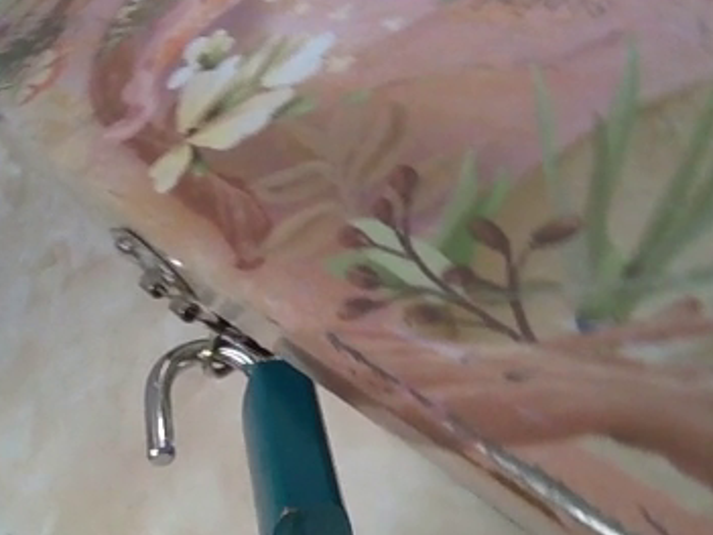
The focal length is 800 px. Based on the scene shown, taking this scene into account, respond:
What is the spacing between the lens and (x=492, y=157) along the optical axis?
0.288 ft

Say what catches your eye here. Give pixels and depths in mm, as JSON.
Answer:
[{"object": "padlock", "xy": [297, 462], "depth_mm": 102}, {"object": "pink illustrated tin", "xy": [559, 129], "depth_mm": 85}]

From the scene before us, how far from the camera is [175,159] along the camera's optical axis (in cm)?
11.9

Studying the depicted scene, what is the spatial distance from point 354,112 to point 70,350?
183 mm

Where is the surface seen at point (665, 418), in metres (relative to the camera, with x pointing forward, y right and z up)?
(0.065, 0.025, -0.012)

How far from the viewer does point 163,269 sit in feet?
0.394

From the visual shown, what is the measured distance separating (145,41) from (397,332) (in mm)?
92

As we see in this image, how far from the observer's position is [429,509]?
6.32 inches

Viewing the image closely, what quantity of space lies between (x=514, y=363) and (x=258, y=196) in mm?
44

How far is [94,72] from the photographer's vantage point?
5.95 inches

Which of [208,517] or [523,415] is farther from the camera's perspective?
[208,517]

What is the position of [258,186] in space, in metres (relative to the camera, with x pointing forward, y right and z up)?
(0.105, -0.013, 0.011)

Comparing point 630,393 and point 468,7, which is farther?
point 468,7

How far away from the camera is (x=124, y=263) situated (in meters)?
0.266

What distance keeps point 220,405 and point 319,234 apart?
4.83 inches

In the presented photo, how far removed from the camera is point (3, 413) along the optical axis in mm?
254

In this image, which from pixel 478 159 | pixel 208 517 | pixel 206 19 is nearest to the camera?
pixel 478 159

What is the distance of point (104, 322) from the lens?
253mm
